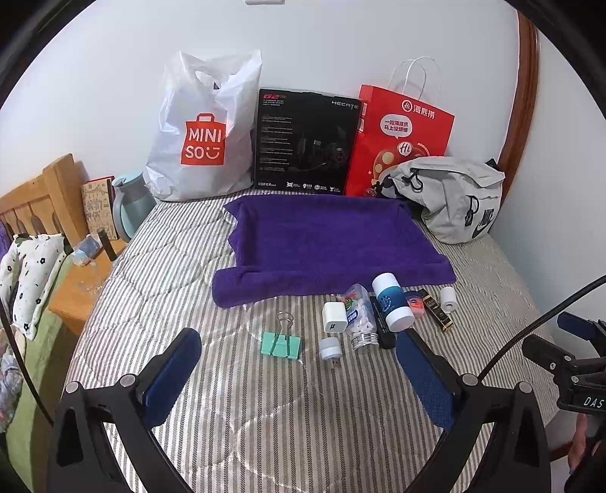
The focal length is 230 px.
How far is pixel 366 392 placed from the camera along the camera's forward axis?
22.0cm

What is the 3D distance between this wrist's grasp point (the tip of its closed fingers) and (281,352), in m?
0.131

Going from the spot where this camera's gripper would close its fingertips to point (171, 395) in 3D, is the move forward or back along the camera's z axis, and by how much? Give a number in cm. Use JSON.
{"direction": "back", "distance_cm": 6.1}

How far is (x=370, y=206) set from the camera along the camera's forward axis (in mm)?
467

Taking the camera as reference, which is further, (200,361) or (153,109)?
(153,109)

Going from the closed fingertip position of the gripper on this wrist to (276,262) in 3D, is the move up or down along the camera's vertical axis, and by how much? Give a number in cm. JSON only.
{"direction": "up", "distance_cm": 3.6}

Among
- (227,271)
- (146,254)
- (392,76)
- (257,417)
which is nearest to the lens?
(257,417)

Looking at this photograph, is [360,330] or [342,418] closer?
[342,418]

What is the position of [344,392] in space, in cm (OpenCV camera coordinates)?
(4.9, 13.9, 21.9)

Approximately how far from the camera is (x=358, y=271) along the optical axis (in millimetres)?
305

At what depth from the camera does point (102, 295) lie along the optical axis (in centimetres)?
26.2

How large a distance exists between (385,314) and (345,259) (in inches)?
4.88

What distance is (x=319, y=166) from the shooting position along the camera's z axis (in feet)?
1.582

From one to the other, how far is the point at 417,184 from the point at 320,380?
401mm

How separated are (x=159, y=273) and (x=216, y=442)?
0.253m

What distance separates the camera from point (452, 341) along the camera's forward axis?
0.269 metres

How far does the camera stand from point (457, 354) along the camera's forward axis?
0.254 meters

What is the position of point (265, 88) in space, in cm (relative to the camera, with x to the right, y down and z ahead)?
(-6.8, -35.2, 36.8)

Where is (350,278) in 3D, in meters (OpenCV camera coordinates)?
(0.067, 0.020, 0.304)

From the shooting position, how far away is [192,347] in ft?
0.308

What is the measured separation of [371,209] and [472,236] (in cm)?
26.0

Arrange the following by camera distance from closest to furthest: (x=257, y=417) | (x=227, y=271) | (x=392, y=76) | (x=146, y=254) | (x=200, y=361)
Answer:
(x=257, y=417) → (x=200, y=361) → (x=227, y=271) → (x=146, y=254) → (x=392, y=76)

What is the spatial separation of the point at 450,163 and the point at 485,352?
0.350 metres

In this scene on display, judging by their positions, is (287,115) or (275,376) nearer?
(275,376)

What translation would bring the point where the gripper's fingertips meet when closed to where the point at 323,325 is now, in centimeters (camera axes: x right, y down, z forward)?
(3.0, 4.2, 15.2)

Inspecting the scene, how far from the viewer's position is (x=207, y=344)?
0.245 m

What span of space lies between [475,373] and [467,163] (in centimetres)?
48.0
